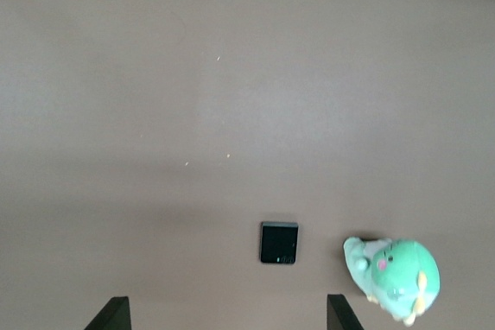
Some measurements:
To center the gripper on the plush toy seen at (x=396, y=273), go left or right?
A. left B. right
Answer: B.
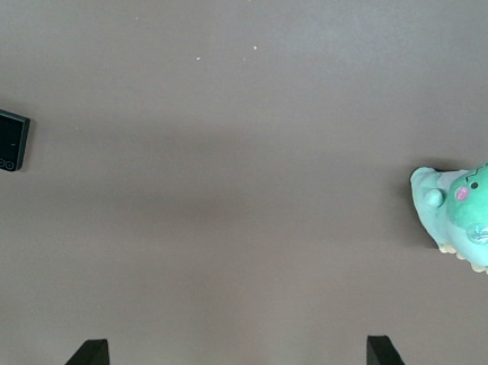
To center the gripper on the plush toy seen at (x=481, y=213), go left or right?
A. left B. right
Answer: B.
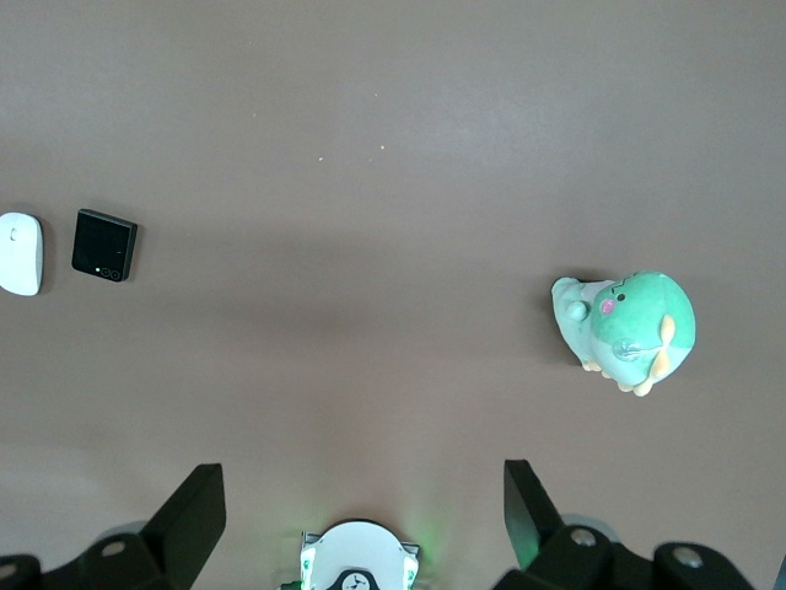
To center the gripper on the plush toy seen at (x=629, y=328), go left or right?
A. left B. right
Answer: B.
